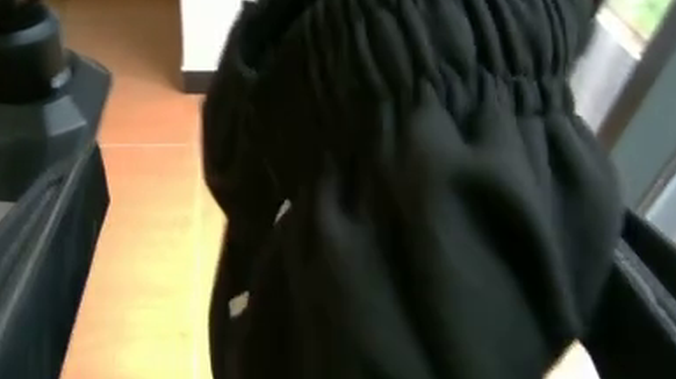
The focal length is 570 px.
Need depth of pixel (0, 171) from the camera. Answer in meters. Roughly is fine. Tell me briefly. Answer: Somewhere near 0.4 m.
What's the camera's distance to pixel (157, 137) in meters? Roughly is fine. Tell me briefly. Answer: The depth is 1.7 m.
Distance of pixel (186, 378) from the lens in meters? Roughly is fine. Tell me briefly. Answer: 1.1 m or so.
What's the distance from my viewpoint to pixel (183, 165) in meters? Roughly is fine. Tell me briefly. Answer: Close to 1.6 m.
